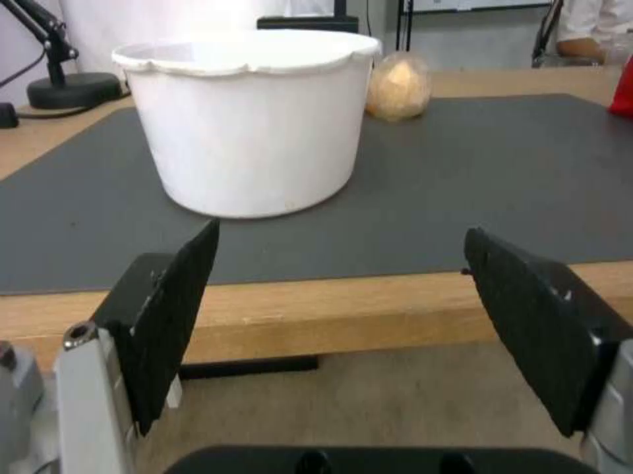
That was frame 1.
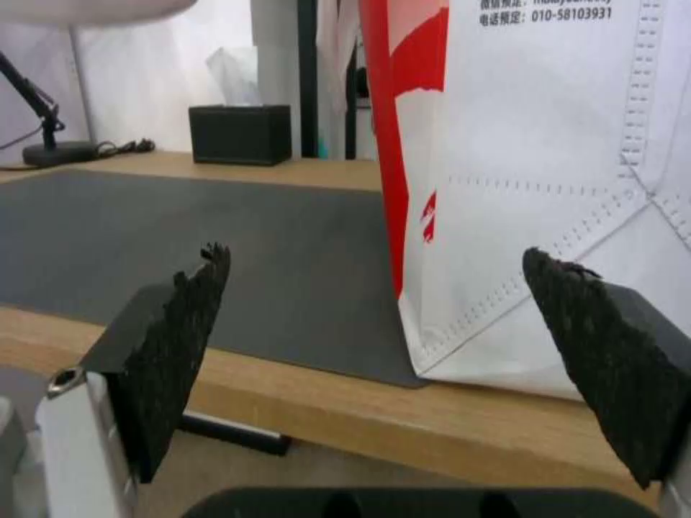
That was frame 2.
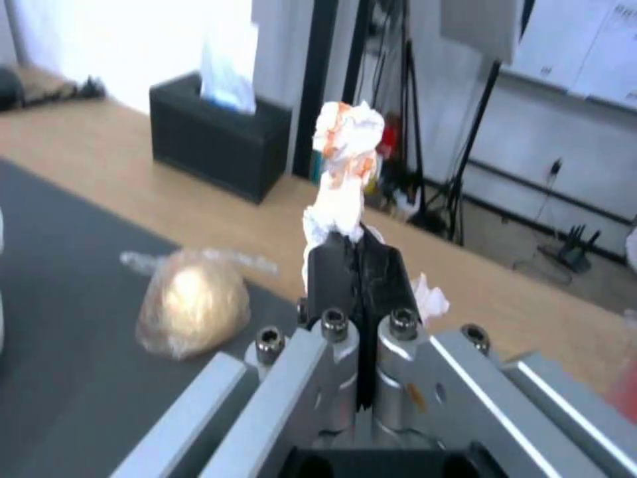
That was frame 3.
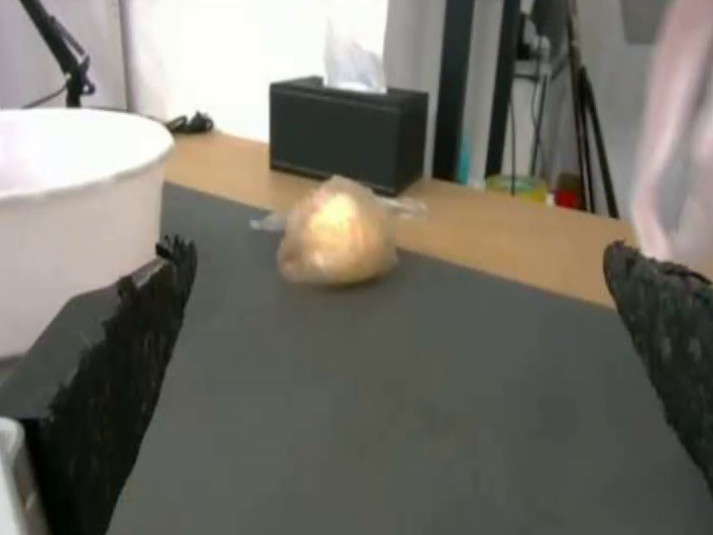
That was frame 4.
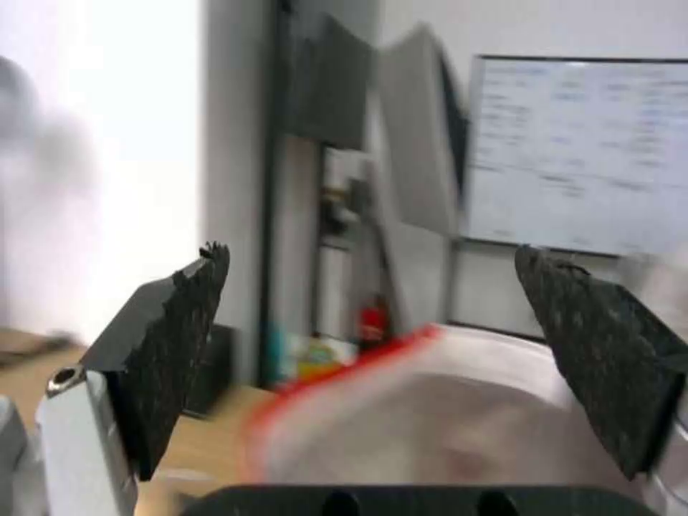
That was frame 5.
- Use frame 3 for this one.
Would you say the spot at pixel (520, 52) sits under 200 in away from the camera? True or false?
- true
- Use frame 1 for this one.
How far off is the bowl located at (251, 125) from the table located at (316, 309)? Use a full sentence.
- The Euclidean distance from the table located at (316, 309) to the bowl located at (251, 125) measures 4 in.
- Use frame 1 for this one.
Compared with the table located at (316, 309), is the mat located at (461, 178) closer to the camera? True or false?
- false
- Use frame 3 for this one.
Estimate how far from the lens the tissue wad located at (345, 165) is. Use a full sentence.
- The camera is separated from the tissue wad located at (345, 165) by 6 in.
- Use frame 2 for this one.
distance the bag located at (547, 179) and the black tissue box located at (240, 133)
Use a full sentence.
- Taking depth into account, the bag located at (547, 179) and the black tissue box located at (240, 133) are 28 in apart.
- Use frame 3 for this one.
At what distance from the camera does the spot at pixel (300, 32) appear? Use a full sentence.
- The distance from the camera to the spot at pixel (300, 32) is 30 in.
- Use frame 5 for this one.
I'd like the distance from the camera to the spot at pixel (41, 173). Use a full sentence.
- The distance from the camera to the spot at pixel (41, 173) is 31 in.
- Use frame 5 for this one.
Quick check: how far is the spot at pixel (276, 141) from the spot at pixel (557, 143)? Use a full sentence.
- The segment joining the spot at pixel (276, 141) and the spot at pixel (557, 143) has a length of 89 in.
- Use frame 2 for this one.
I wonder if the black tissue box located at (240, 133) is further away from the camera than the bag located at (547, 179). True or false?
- true
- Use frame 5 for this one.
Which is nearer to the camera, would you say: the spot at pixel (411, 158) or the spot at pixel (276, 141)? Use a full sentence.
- Of the spot at pixel (276, 141) and the spot at pixel (411, 158), the one nearer the lens is the spot at pixel (276, 141).
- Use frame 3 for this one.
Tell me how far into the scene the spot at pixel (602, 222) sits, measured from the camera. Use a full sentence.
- Looking through the camera, the spot at pixel (602, 222) is about 96 in away.
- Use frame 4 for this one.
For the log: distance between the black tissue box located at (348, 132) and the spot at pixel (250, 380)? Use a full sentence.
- A straight line from the black tissue box located at (348, 132) to the spot at pixel (250, 380) would be 15 in long.
